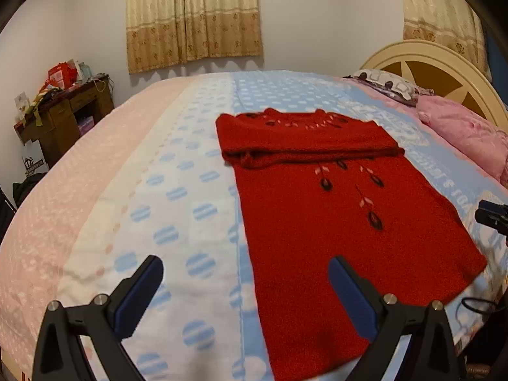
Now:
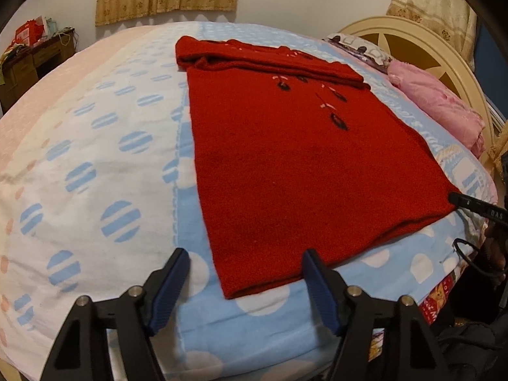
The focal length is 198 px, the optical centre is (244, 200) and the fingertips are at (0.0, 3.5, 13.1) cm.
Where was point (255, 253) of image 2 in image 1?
[300, 356]
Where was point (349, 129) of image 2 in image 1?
[385, 227]
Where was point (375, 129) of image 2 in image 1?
[409, 216]
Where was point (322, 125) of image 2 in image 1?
[361, 231]
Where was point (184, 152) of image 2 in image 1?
[245, 278]
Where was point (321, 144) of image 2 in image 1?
[358, 259]
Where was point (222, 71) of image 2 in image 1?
[267, 169]
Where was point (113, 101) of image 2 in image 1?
[168, 209]
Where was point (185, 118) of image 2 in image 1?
[241, 240]
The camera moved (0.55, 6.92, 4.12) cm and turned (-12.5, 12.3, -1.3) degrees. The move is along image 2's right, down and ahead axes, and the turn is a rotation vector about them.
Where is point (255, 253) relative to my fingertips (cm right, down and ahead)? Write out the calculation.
In image 1: (300, 356)
Lens distortion: too large to triangulate
Depth by eye ≈ 10.6 cm
Right of the camera = (x − centre x) × depth ÷ focal length = (255 − 244) × 10.6 ÷ 198 = 0.6 cm
Down from the camera = (y − centre y) × depth ÷ focal length = (253 − 200) × 10.6 ÷ 198 = 2.8 cm
Offset = (right, down, depth) − fingertips = (0.6, 2.8, 10.6) − (0.0, 3.5, 13.1) = (0.6, -0.7, -2.5) cm
Would closing now pinch that exact spot? maybe
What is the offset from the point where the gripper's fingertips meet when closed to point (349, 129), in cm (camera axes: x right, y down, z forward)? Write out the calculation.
In image 1: (385, 227)
Lens distortion: too large to triangulate
Depth by eye ≈ 19.4 cm
Right of the camera ≈ 12.2 cm
Down from the camera ≈ -8.3 cm
Offset = (right, down, depth) − fingertips = (12.2, -8.3, 19.4) − (0.0, 3.5, 13.1) = (12.2, -11.8, 6.3) cm
Would closing now pinch that exact spot? no
